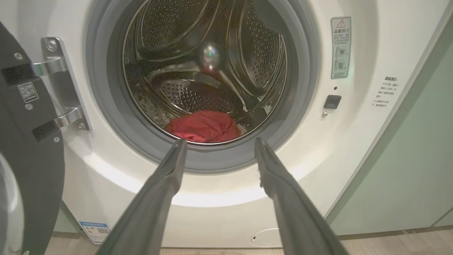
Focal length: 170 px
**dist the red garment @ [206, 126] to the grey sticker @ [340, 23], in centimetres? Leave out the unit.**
37.4

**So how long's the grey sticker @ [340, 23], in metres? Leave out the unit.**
0.081

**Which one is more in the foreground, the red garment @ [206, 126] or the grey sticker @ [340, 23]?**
grey sticker

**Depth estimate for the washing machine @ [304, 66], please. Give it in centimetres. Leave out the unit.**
24.1

